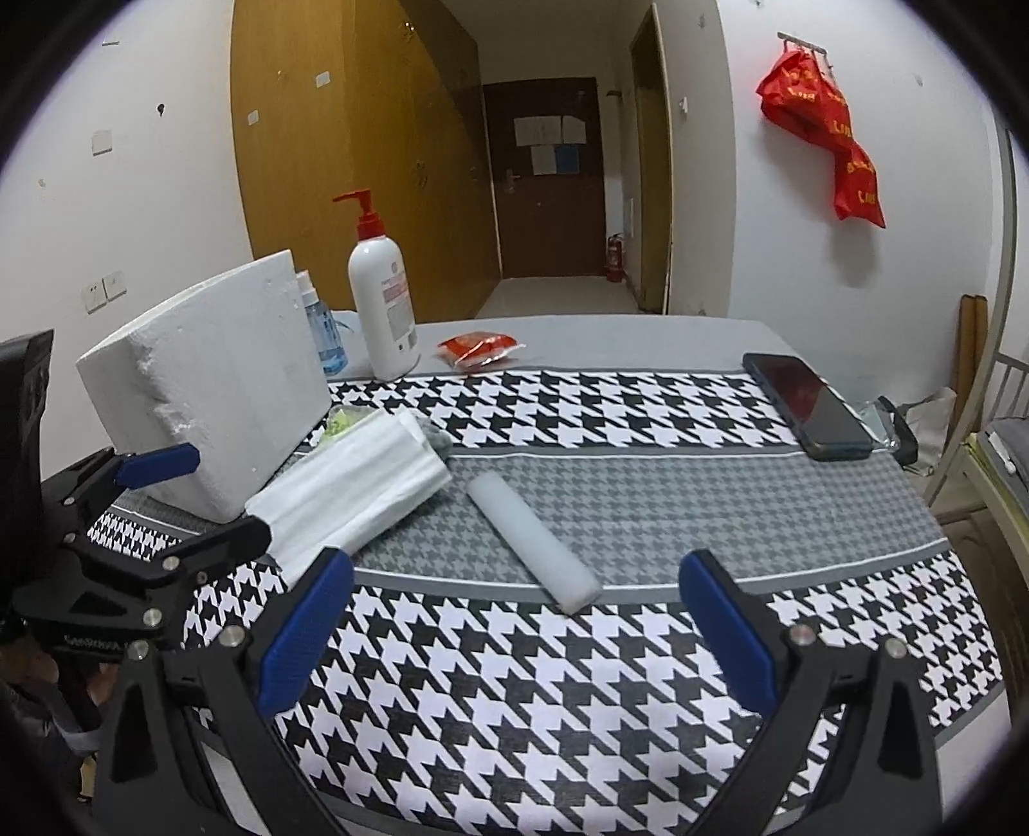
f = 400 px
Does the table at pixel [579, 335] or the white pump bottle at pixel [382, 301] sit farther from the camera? The table.
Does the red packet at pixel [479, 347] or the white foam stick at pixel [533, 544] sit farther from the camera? The red packet.
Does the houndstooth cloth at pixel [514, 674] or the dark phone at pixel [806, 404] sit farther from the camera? The dark phone.
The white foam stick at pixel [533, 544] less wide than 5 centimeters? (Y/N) Y.
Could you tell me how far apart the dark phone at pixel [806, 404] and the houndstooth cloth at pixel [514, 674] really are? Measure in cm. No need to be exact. About 31 centimeters.
